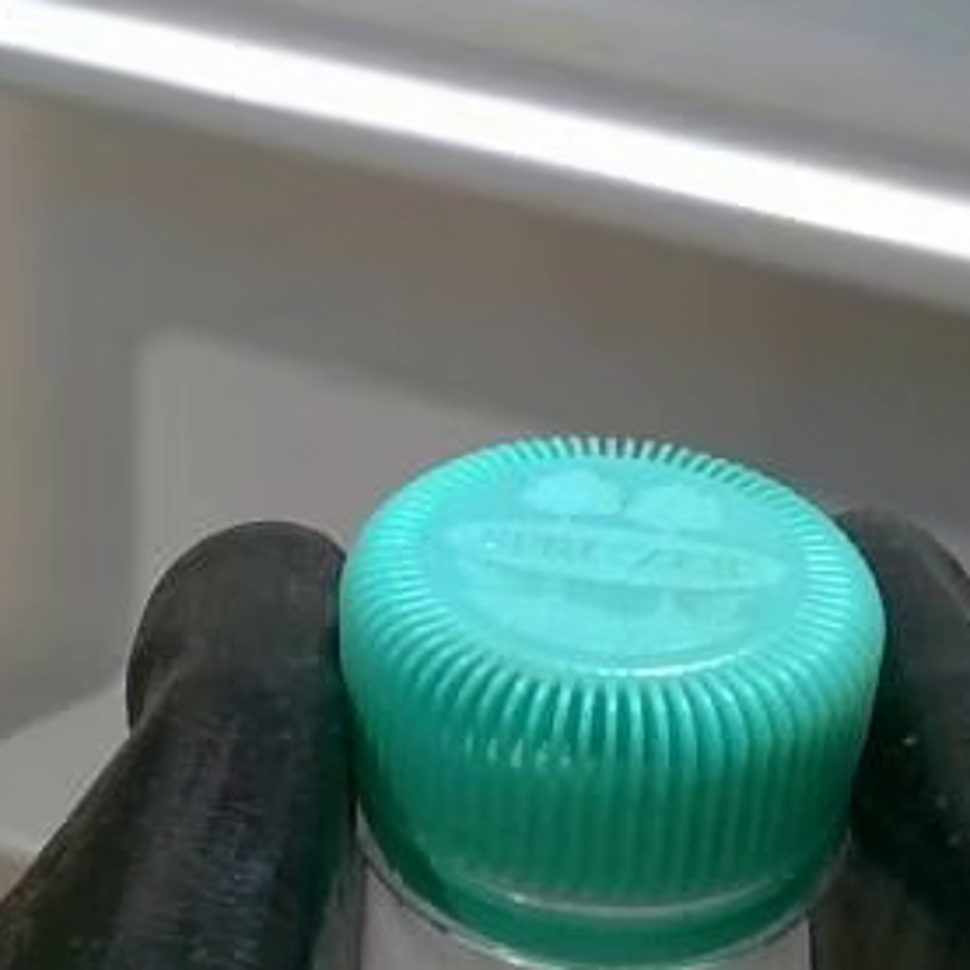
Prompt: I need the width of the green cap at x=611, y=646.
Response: 27 millimetres

